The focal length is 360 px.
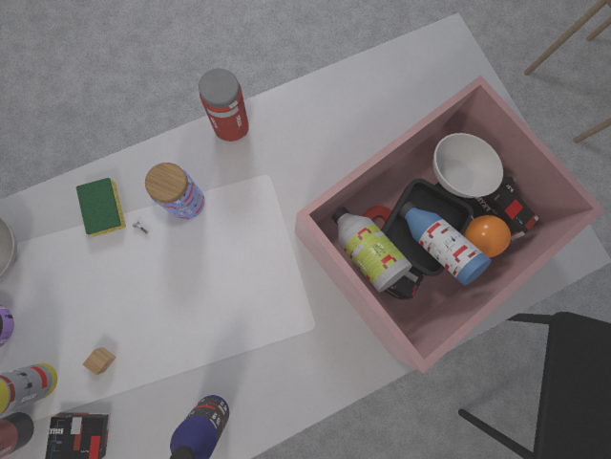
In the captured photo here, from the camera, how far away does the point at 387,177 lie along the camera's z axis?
0.760m

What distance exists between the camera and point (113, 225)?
26.99 inches

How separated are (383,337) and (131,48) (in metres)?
1.656

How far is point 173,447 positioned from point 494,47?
1.979 meters

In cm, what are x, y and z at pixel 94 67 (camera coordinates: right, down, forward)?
(-91.4, -70.2, 158.3)

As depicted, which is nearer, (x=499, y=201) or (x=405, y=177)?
(x=499, y=201)

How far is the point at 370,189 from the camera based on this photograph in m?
0.753

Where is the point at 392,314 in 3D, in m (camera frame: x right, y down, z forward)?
(0.170, 0.164, 0.708)

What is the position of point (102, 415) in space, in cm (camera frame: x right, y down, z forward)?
(-35.5, 32.5, 63.8)

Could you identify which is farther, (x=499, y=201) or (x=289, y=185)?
(x=289, y=185)

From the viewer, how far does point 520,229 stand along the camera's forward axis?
63.8 cm

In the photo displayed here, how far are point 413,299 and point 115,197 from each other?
24.14 inches

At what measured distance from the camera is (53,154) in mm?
1501

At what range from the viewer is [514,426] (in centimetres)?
139.9

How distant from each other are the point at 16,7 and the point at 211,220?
1.709 m

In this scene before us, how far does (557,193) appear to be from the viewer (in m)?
0.634

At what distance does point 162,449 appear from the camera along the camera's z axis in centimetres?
64.6

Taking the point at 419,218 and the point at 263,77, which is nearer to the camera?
the point at 419,218

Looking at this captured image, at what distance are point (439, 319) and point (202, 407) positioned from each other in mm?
423

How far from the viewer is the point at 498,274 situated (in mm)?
628

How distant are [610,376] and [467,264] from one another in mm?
825
